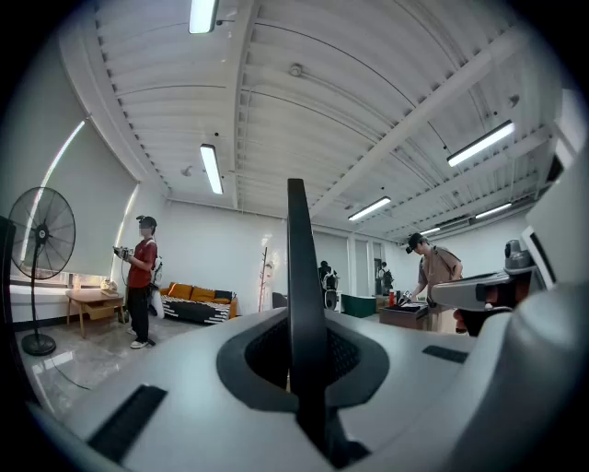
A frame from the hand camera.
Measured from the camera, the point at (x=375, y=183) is 8ft away.
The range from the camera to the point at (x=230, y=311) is 8ft.
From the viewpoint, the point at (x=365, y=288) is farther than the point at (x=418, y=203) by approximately 5ft.
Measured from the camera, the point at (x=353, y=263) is 15ft away.
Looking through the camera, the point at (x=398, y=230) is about 15ft away.
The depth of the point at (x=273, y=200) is 11ft.
